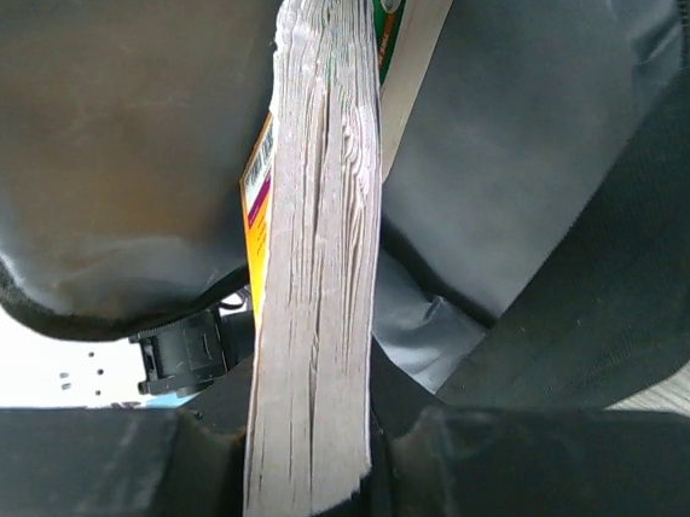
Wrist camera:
the spot at pixel (x=401, y=163) range from camera (cm) = 29.4
the spot at pixel (x=179, y=87) camera distance (cm) = 17.3
spatial distance the spot at pixel (x=615, y=327) to the spot at pixel (x=401, y=163) (cm) = 16.7
Euclidean distance the spot at pixel (x=193, y=156) to the spot at pixel (x=96, y=161) (cm) = 3.8
the spot at pixel (x=296, y=497) camera distance (cm) = 6.6
the spot at pixel (x=615, y=327) depth (from camera) (cm) = 16.0
the spot at pixel (x=566, y=76) range from camera (cm) = 20.2
